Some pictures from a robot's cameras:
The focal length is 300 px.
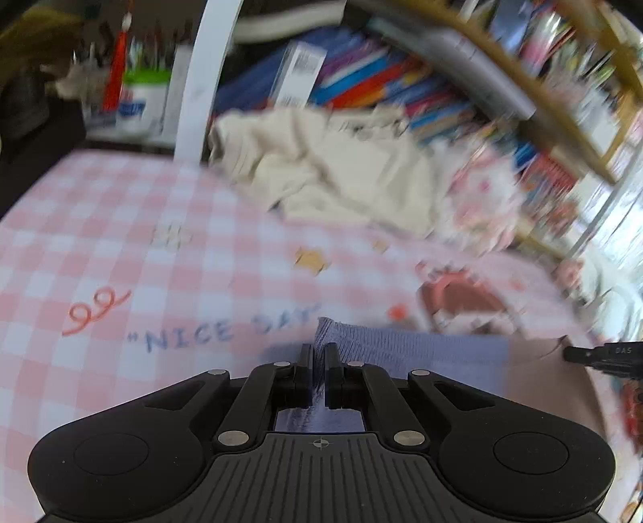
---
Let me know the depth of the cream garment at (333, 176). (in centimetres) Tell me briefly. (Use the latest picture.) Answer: Its depth is about 35.4 cm.
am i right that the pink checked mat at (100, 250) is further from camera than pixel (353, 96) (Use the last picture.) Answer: No
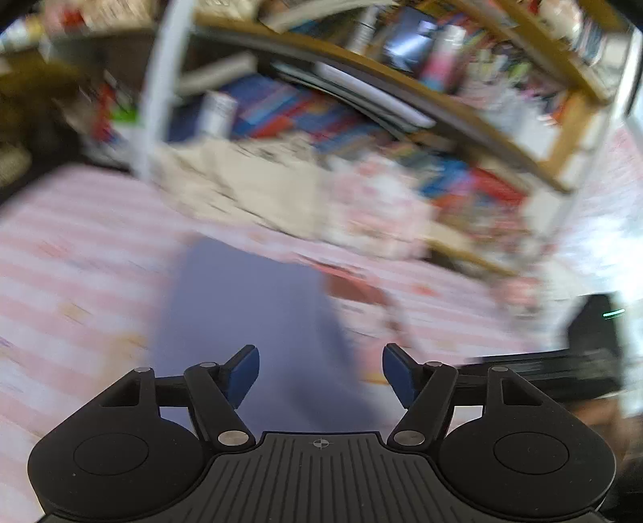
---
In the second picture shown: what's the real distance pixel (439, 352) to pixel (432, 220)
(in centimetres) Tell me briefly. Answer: Somewhere around 34.6 cm.
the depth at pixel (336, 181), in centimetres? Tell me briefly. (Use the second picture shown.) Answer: The depth is 49.8 cm.
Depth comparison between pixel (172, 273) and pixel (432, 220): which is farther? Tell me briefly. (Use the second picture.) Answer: Pixel (432, 220) lies farther out.
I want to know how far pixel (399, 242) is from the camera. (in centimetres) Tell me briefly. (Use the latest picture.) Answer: 53.5 cm or so.
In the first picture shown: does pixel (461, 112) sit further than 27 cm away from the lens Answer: Yes
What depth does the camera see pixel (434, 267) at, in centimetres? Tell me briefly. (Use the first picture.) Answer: Looks like 37.5 cm.
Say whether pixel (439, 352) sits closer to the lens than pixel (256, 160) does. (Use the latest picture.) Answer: Yes
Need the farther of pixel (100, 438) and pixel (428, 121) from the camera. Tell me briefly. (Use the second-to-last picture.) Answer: pixel (428, 121)
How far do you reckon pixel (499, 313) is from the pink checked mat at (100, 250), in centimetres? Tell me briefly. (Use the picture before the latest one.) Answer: approx 46.7 cm
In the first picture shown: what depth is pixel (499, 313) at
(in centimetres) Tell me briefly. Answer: Pixel (499, 313) sits about 36.0 cm away.
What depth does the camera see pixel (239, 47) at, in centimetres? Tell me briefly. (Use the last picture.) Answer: 44.2 cm, roughly.
